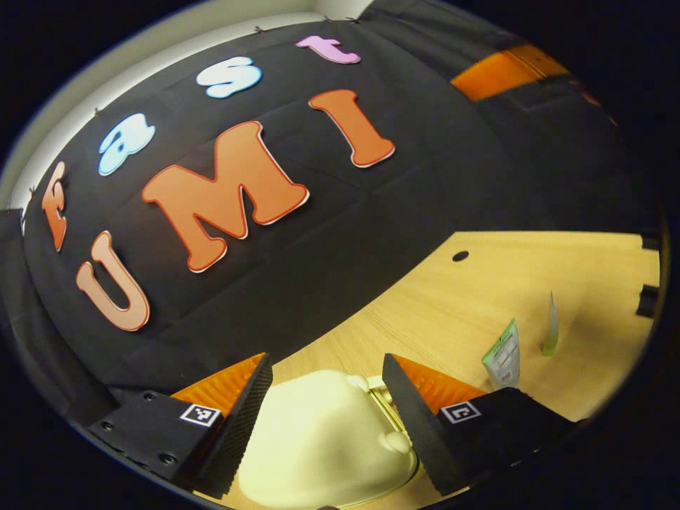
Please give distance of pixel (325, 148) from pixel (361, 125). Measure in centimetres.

13.5 cm

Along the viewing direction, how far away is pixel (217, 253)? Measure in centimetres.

49.8 cm

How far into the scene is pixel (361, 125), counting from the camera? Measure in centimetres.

54.0 cm

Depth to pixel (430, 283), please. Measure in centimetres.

60.4 cm

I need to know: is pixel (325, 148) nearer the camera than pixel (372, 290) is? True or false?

true

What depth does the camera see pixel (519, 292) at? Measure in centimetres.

37.0 cm

